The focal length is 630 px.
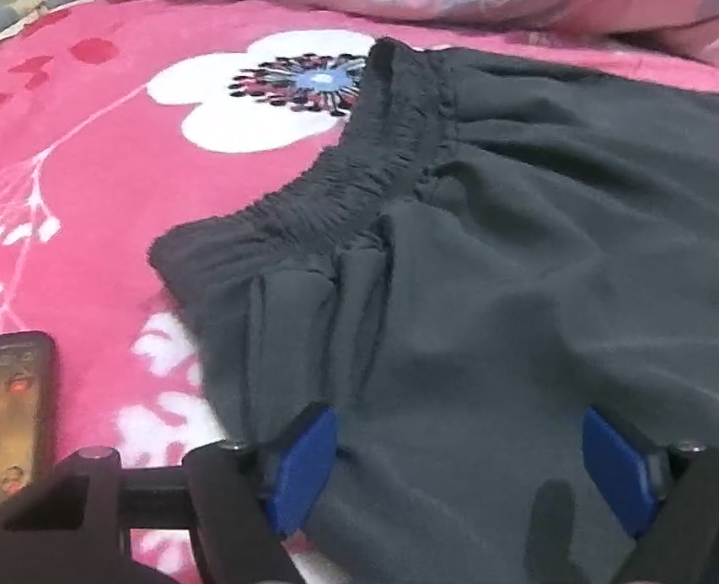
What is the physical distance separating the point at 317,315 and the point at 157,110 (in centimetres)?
26.2

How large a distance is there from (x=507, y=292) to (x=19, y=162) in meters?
0.291

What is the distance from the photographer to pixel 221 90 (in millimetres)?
420

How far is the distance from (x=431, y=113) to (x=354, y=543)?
285mm

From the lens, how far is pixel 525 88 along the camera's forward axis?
374 mm

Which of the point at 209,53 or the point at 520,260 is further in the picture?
the point at 209,53

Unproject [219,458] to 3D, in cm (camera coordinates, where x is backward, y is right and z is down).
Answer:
(-9.9, -2.3, 2.7)

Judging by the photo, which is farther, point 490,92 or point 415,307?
point 490,92

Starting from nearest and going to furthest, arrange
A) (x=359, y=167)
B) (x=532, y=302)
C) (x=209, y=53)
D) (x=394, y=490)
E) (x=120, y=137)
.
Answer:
(x=394, y=490) → (x=532, y=302) → (x=359, y=167) → (x=120, y=137) → (x=209, y=53)

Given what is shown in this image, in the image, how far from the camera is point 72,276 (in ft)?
0.805

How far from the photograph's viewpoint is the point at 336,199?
27.3 centimetres

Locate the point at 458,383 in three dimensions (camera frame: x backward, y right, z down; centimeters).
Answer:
(-18.6, 2.9, 2.8)

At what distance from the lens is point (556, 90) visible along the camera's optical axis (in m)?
0.389

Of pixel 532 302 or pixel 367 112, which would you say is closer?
pixel 532 302

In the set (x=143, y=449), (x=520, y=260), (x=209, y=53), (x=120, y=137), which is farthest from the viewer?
(x=209, y=53)

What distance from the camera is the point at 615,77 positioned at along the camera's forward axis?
464mm

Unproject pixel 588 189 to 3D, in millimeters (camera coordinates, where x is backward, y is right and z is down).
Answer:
(-281, 107, -49)

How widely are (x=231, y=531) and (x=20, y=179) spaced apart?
12.13 inches

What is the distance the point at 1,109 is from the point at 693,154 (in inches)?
18.38

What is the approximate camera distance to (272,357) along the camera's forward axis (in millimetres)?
183

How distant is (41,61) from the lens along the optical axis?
461 mm

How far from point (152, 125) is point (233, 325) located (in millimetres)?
231

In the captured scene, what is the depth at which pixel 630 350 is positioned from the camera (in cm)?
19.4
